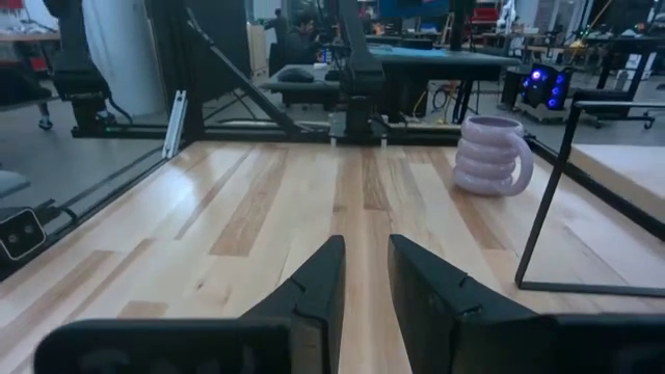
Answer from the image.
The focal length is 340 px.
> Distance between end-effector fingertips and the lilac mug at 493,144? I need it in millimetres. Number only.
427
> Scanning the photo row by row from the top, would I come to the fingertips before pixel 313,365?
yes
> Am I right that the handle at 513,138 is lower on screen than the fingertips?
no
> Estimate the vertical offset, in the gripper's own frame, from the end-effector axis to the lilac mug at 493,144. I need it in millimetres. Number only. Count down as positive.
52
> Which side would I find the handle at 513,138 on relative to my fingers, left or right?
right
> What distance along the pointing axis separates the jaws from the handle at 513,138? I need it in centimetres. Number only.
35.3
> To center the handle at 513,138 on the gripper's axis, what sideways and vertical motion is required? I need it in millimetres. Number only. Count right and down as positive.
[231, 40]
